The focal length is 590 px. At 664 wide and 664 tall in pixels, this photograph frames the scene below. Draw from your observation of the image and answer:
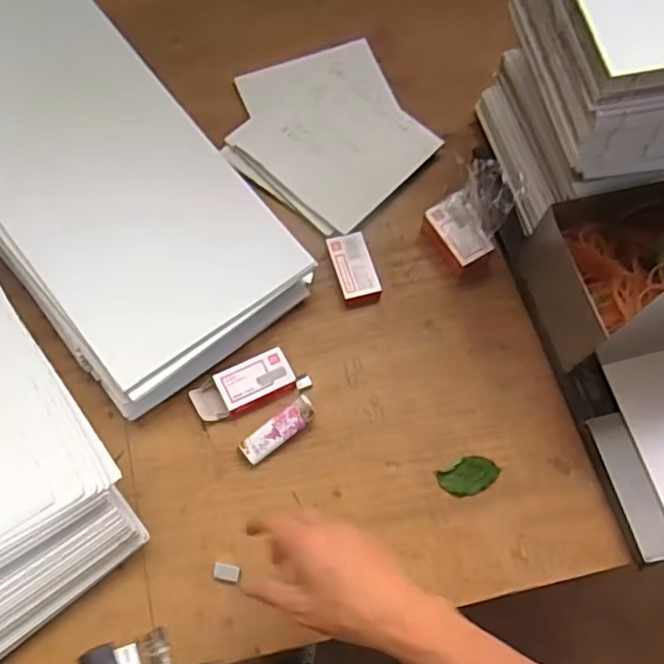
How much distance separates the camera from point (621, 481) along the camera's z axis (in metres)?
0.508

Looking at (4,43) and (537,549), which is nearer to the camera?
(537,549)

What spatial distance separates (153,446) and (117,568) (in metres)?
0.111

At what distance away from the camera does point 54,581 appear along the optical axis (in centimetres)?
44.7

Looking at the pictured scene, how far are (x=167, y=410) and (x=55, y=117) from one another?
0.317 m

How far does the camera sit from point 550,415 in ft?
1.819

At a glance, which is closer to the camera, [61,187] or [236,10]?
[61,187]

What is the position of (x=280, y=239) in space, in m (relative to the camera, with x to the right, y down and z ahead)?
(-0.050, -0.082, 0.575)

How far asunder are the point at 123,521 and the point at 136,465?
0.067 meters

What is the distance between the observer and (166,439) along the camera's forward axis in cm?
52.4

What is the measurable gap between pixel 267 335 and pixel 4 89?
358 millimetres

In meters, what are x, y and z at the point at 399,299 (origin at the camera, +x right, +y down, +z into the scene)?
(0.065, -0.026, 0.597)

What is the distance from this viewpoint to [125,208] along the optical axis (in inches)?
23.44

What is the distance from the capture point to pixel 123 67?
2.081ft

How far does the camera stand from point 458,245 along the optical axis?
0.591 meters

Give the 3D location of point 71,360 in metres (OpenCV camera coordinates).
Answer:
(-0.238, 0.029, 0.530)

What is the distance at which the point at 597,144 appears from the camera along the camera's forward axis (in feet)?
1.590

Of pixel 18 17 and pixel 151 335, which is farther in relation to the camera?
pixel 18 17

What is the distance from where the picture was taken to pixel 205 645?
455mm

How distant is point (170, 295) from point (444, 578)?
14.00 inches

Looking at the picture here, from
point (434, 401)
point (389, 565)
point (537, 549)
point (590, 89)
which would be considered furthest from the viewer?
point (434, 401)

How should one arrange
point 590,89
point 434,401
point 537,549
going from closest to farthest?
point 590,89
point 537,549
point 434,401

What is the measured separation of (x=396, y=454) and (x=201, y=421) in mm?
181
